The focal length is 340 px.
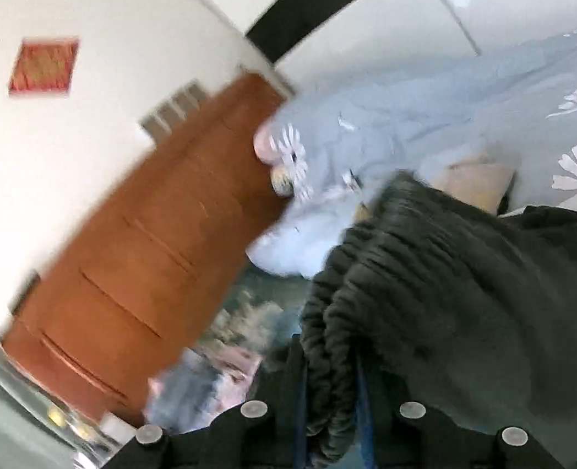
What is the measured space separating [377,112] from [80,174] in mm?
1218

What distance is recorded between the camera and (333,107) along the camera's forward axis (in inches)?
43.32

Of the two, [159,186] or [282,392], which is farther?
[159,186]

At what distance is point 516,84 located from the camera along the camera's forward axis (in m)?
0.796

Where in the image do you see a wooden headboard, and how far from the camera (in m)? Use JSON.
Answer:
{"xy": [153, 232], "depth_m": 1.239}

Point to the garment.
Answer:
[483,315]

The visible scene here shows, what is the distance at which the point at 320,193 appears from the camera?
1.123m

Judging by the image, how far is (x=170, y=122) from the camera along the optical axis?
1.550 m

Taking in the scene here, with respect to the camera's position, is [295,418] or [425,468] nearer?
[425,468]

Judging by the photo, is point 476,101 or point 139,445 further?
point 476,101

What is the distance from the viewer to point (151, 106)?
1.503 m

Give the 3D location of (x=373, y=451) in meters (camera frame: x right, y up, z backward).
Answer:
(0.018, -0.048, -0.063)

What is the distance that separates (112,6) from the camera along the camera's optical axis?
1.398 m

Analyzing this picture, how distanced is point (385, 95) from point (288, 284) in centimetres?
68.2

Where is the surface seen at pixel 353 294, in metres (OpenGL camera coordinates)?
(0.022, -0.021, -0.115)

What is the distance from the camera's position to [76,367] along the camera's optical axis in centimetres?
96.1

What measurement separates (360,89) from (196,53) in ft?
3.774

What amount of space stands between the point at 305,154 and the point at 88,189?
928mm

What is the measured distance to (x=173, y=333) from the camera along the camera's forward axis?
3.930 ft
